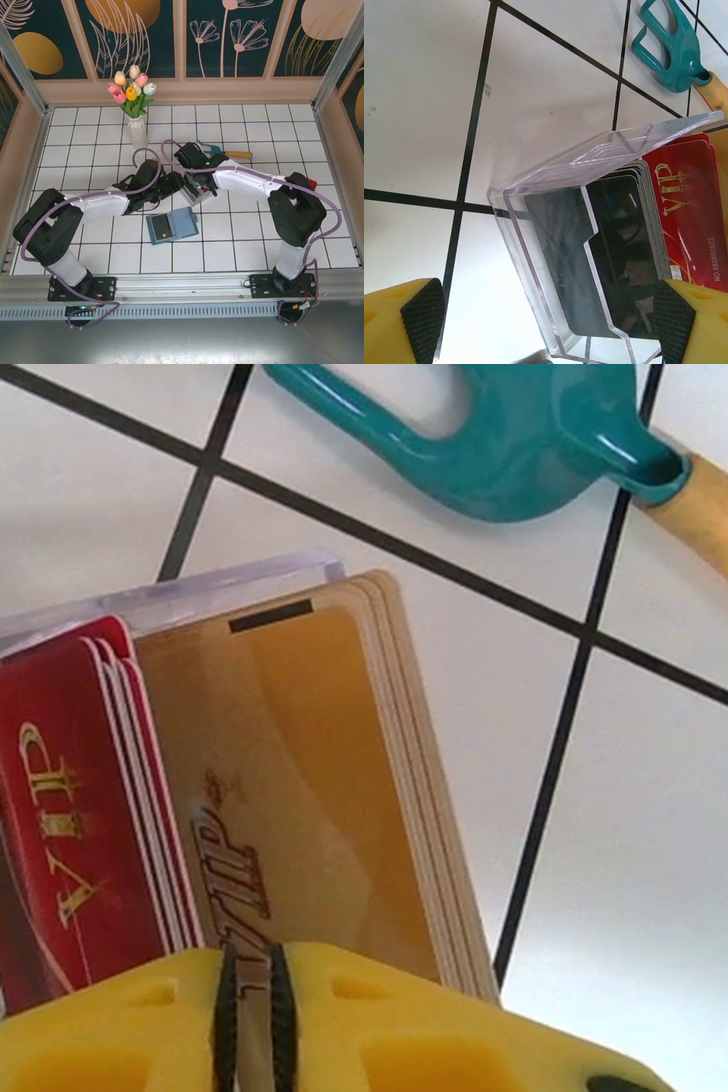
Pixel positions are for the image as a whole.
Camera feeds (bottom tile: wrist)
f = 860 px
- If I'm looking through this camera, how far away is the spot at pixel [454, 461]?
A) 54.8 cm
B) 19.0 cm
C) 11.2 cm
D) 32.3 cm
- B
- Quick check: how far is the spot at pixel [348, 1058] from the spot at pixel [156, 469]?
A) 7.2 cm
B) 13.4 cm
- B
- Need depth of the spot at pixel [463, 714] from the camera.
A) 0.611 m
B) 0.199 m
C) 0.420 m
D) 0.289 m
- B
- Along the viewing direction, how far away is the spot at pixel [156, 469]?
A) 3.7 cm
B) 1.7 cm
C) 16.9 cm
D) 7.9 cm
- C
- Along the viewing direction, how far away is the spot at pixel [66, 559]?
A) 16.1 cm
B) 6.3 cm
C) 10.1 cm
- A
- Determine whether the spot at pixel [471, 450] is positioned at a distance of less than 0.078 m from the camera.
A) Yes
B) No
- B
